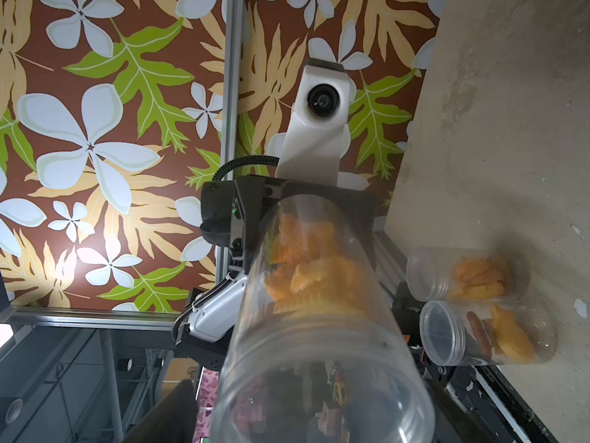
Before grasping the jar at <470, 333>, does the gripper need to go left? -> No.
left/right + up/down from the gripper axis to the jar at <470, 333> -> Right by 17.5 cm, then down by 13.7 cm.
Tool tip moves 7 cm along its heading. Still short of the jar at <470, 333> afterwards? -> Yes.
